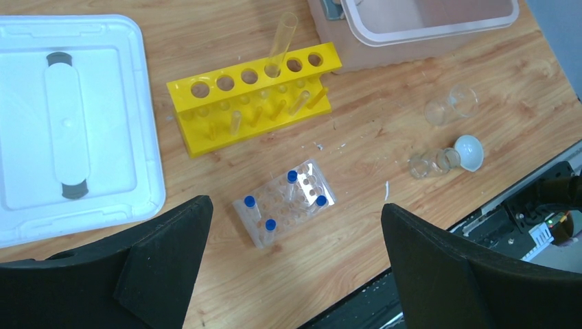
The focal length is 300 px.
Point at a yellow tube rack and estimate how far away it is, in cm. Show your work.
Location: (279, 101)
Edges: (178, 120), (318, 79)
Size in pixels = √((318 - 178)² + (120 - 79)²) = 146 px
True size ≈ 22.7 cm
Depth = focal length · true size / size in pixels = 300 · 22.7 / 146 = 46.6 cm
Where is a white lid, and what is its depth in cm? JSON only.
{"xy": [82, 177], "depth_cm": 38.5}
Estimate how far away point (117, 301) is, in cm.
7.4
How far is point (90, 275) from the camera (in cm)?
6.4
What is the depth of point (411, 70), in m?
0.556
